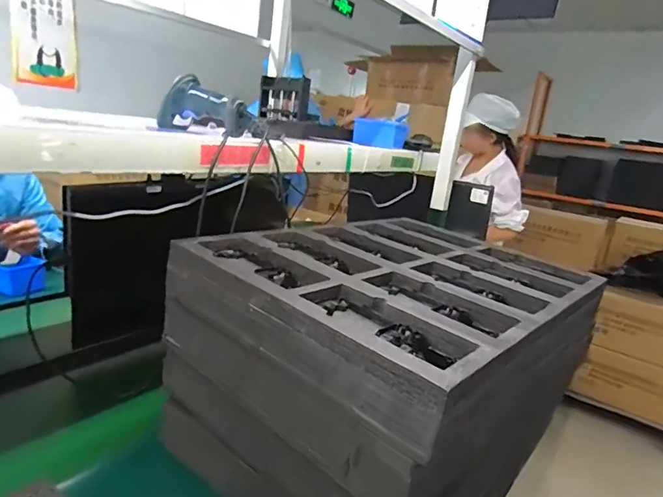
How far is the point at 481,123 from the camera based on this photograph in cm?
185.3

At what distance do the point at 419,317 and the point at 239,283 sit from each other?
214mm

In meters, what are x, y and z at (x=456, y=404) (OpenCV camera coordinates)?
(0.110, 0.138, 0.418)

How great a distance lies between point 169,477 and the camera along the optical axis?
2.111ft

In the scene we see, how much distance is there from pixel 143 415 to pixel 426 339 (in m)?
0.496

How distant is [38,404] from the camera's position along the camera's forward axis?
0.835 meters

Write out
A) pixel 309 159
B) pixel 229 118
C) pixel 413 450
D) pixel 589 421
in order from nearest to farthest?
pixel 413 450 < pixel 229 118 < pixel 309 159 < pixel 589 421

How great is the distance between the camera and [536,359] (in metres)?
0.578

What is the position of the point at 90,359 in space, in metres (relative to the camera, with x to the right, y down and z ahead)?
(-0.472, 0.218, 0.928)

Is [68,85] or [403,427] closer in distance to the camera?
[403,427]

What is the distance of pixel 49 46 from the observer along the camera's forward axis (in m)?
2.351

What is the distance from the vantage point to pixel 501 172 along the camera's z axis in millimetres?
1902

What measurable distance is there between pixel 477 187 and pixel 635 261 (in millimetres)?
1543

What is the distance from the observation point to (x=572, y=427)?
7.018 ft

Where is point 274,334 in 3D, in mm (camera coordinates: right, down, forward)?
(-64, 97, 534)

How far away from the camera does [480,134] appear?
188.8 centimetres

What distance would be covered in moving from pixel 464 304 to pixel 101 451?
54.5 centimetres

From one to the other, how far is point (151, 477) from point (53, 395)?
13.47 inches

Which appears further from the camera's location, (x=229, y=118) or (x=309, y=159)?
(x=309, y=159)

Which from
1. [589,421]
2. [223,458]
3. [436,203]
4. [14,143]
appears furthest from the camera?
[589,421]

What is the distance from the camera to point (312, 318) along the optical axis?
19.34 inches

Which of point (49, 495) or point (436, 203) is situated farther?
point (436, 203)

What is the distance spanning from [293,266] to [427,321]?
0.207 meters
